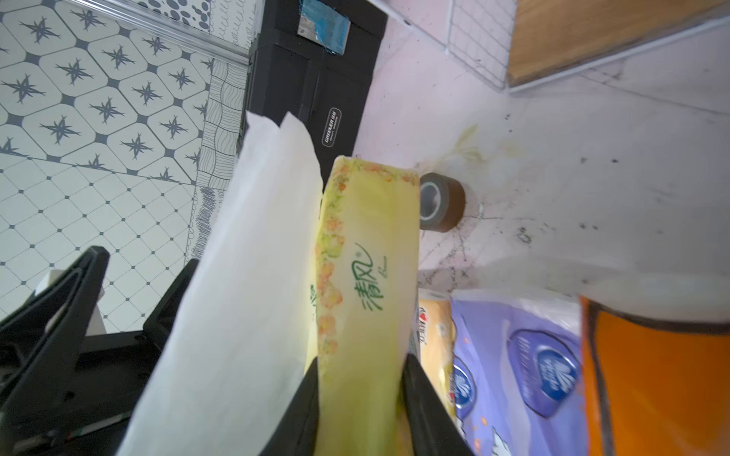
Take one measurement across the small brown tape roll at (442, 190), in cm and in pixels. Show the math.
Actual span ≈ 5.3 cm
Edges: (442, 175), (442, 231)
Span in the image = 231 − 175 = 56 px
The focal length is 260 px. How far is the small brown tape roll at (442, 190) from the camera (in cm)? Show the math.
Distance = focal length × actual span ÷ span in the image = 260 × 5.3 ÷ 56 = 24.6 cm
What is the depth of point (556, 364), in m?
0.147
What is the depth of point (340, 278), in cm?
8.2
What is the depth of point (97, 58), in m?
0.529
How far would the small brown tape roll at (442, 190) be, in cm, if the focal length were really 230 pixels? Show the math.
Distance = focal length × actual span ÷ span in the image = 230 × 5.3 ÷ 56 = 21.8 cm
